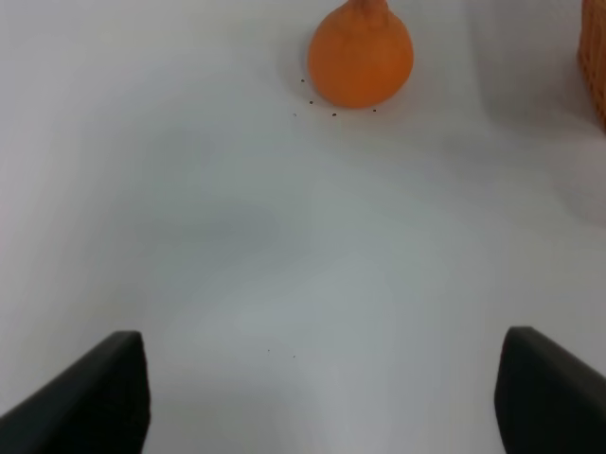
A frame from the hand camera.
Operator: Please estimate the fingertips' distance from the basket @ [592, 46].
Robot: 436 mm
